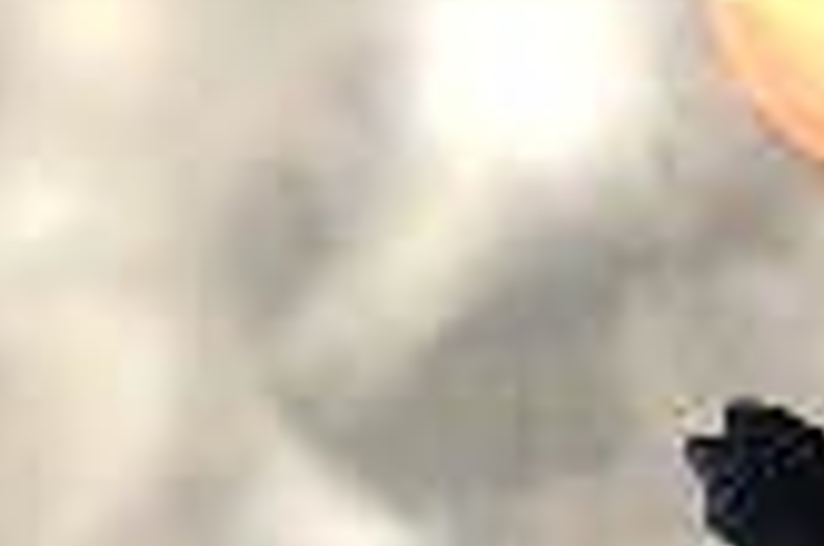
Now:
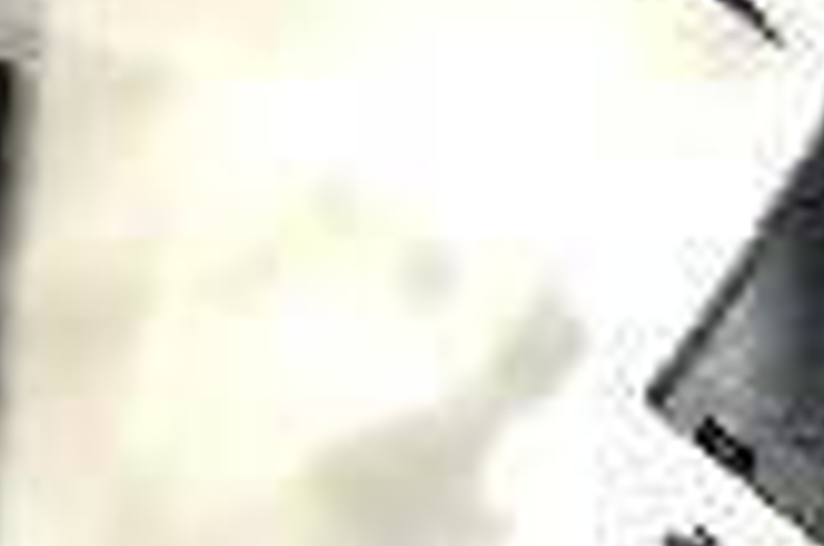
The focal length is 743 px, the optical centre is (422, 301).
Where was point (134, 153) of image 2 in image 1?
out of view
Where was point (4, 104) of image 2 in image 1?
out of view
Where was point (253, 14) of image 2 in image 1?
out of view
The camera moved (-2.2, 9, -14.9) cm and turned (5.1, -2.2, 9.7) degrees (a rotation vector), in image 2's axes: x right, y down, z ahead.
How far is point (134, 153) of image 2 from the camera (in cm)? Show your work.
Match in image 1: out of view, so can't triangulate
Estimated depth ≈ 39.5 cm
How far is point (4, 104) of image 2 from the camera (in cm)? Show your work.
Match in image 1: out of view, so can't triangulate
Estimated depth ≈ 42.3 cm
